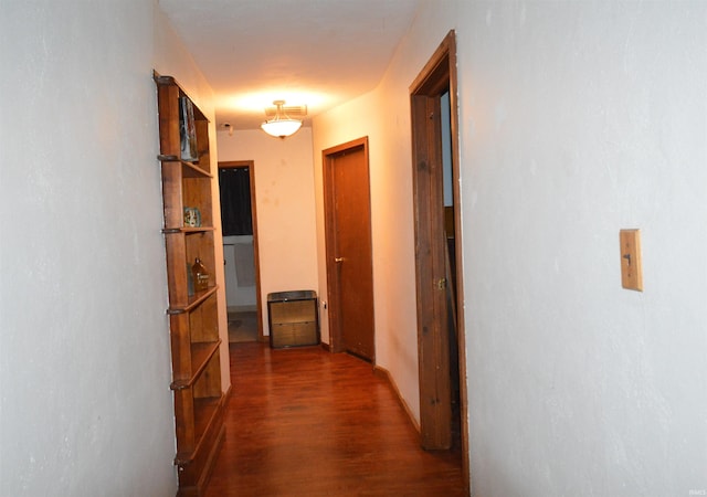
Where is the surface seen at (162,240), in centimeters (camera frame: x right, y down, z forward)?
(-87, -4, 248)

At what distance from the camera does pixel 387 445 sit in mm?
3105

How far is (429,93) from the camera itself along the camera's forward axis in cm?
293

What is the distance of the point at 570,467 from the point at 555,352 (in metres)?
0.26

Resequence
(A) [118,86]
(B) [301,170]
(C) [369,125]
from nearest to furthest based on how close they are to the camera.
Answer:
(A) [118,86] → (C) [369,125] → (B) [301,170]

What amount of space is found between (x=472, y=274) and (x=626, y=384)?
3.46 ft

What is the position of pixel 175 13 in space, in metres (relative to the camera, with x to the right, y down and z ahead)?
(-0.89, -1.17, 2.71)

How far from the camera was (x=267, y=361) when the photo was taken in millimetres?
5215

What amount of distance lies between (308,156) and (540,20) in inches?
191

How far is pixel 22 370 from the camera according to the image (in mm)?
1156

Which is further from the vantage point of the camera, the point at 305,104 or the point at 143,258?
the point at 305,104

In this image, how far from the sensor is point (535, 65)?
1363 mm

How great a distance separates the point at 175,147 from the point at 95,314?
1.12 metres

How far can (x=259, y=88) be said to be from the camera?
167 inches

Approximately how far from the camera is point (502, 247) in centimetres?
170

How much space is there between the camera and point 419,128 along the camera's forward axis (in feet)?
9.79

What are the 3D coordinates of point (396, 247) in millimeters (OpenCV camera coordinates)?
(295, -4, 3783)

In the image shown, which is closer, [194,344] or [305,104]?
[194,344]

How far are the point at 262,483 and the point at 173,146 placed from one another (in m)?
1.70

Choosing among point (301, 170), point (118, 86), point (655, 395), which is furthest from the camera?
point (301, 170)

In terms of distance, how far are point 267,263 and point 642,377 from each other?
5321mm

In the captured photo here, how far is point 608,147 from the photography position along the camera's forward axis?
1040 mm

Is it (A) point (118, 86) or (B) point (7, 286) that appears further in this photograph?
(A) point (118, 86)
